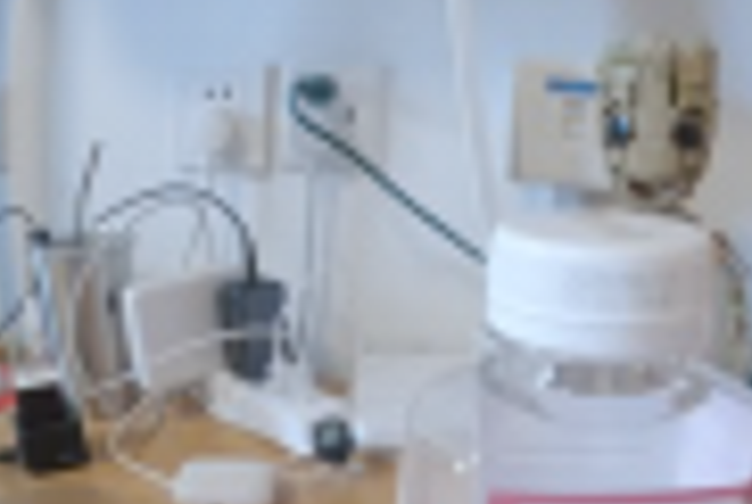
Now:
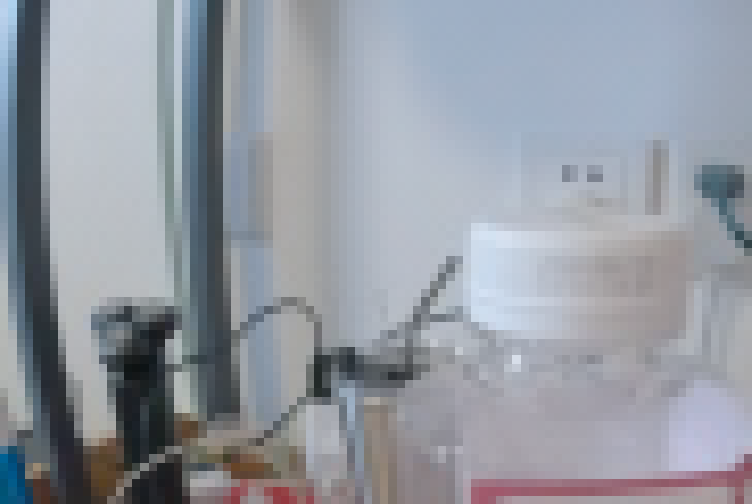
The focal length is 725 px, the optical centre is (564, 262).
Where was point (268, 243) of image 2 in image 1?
[7, 173]
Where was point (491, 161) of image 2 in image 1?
[156, 87]
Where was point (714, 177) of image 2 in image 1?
[307, 84]
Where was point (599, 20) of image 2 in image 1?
out of view
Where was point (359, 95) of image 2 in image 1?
[69, 44]
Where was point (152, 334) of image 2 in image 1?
out of view
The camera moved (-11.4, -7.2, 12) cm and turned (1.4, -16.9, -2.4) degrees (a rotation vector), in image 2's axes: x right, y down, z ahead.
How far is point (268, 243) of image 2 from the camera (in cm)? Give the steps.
Same point in image 1: (7, 173)
Lens distortion: too large to triangulate
Depth ≈ 51.6 cm
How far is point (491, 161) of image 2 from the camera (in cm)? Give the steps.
Same point in image 1: (156, 87)
Lens distortion: too large to triangulate
Depth ≈ 45.6 cm
